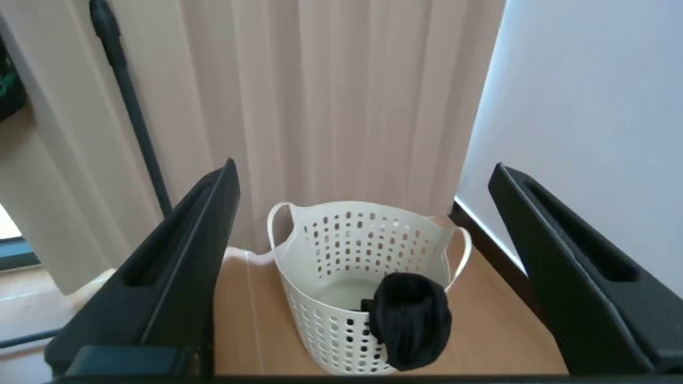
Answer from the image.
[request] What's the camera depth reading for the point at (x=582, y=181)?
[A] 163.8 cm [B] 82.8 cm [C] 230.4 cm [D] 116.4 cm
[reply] [B]
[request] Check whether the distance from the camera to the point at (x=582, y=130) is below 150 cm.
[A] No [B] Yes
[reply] [B]
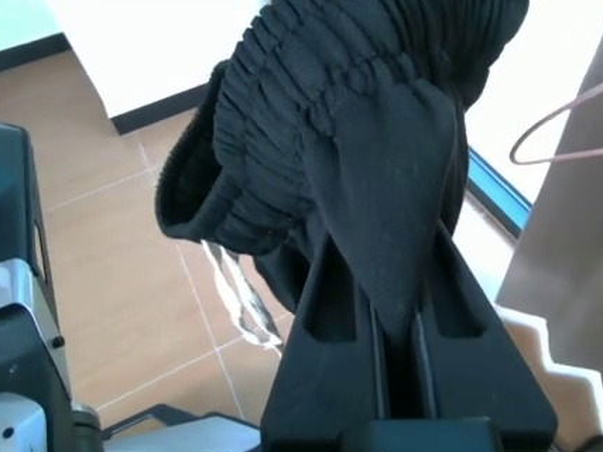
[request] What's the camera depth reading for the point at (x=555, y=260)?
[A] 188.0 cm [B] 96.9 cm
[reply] [B]
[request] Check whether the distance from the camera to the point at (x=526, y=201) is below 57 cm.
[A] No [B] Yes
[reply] [A]
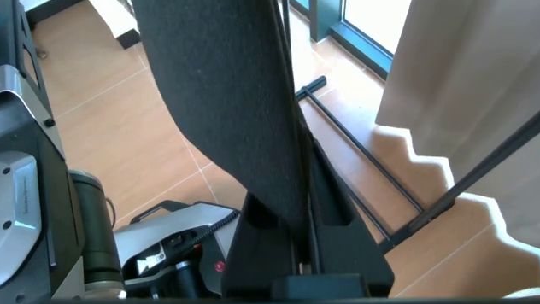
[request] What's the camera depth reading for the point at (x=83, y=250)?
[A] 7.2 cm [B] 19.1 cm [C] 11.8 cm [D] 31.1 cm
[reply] [D]
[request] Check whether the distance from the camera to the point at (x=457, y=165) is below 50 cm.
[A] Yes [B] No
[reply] [B]
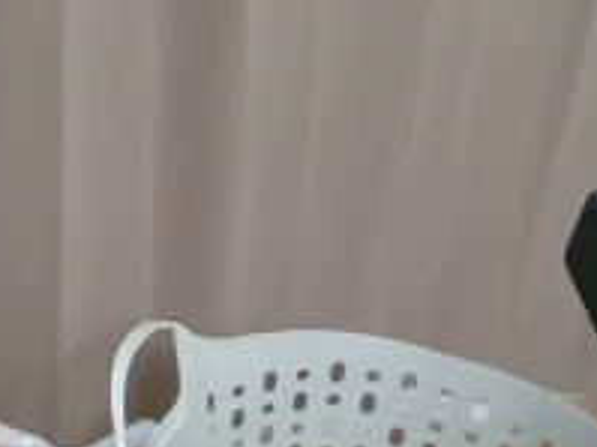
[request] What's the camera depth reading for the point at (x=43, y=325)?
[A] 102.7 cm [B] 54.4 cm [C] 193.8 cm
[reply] [A]
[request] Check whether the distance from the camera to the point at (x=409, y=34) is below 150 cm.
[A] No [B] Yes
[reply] [B]
